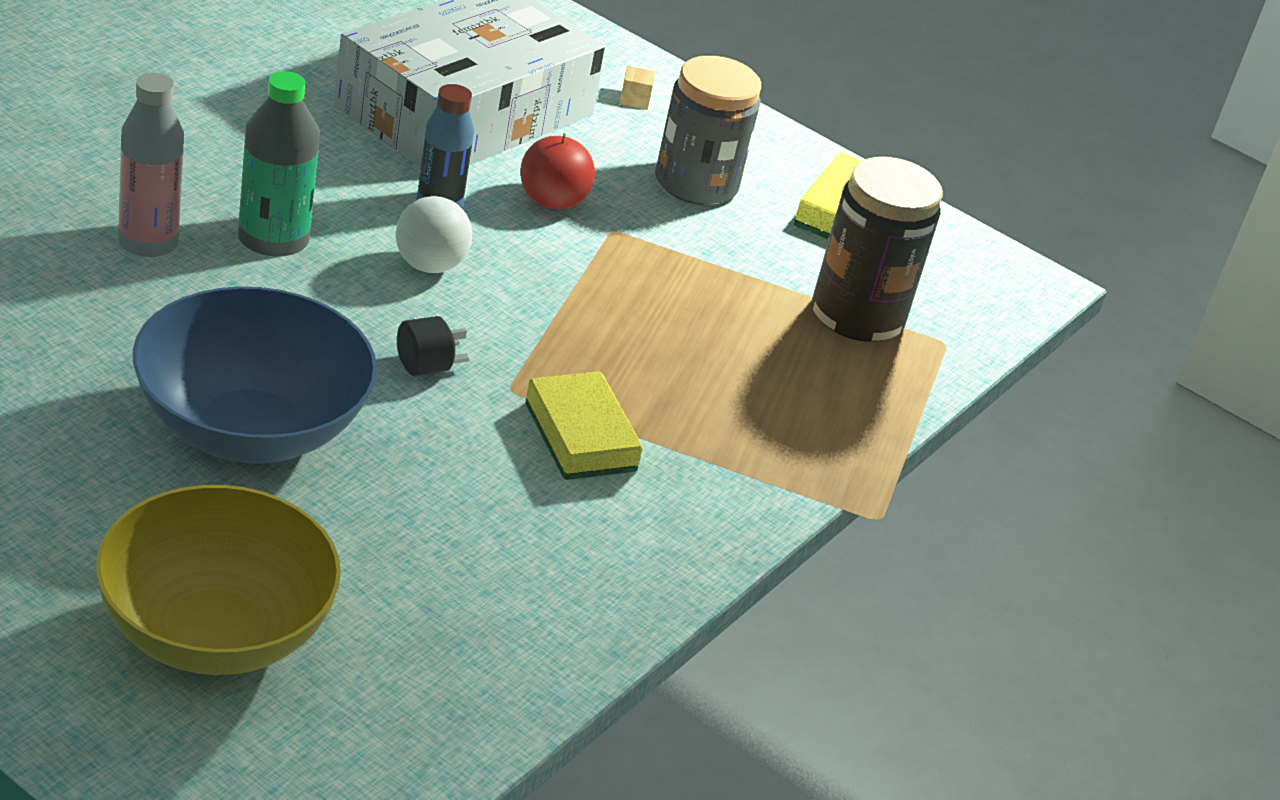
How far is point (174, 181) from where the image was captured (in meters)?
1.806

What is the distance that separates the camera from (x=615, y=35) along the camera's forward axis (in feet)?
7.491

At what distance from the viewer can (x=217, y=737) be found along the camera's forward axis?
144.4 centimetres

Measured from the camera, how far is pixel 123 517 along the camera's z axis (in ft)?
4.934

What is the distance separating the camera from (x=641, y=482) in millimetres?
1725

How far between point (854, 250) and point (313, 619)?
64.4 centimetres

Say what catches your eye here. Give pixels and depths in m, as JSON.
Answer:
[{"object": "charger", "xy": [429, 345], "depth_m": 1.757}, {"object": "bottle", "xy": [279, 170], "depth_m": 1.817}]

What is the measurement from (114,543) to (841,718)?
3.824 ft

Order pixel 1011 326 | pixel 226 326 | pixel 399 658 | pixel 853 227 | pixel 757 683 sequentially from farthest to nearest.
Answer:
pixel 757 683
pixel 1011 326
pixel 853 227
pixel 226 326
pixel 399 658

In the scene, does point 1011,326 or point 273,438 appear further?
point 1011,326

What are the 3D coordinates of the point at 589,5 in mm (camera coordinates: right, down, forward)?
(-86, -673, 3672)

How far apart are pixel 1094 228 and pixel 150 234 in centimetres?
194.2

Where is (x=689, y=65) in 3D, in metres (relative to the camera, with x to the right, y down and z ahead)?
(0.046, -0.313, 2.015)

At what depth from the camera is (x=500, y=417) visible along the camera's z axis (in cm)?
175.7

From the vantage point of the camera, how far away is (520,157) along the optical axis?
6.777ft

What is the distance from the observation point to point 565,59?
2065 millimetres

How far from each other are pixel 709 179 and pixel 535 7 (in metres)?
0.268

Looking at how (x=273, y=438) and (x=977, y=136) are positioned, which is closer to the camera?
(x=273, y=438)
